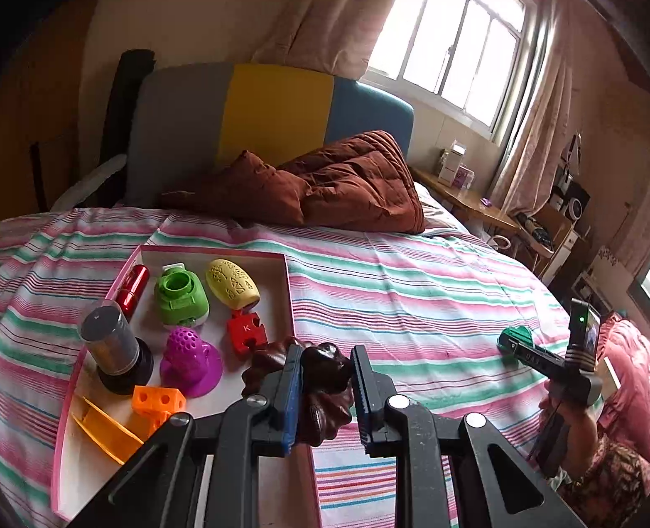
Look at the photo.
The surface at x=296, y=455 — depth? 146mm
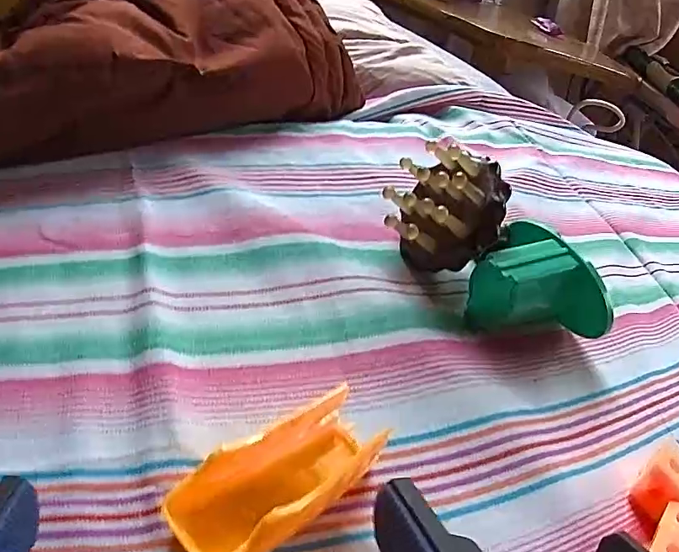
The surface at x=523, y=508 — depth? 164mm
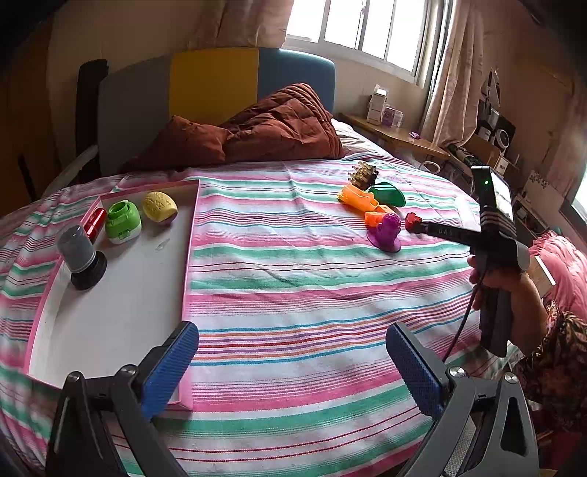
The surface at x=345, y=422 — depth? 134mm
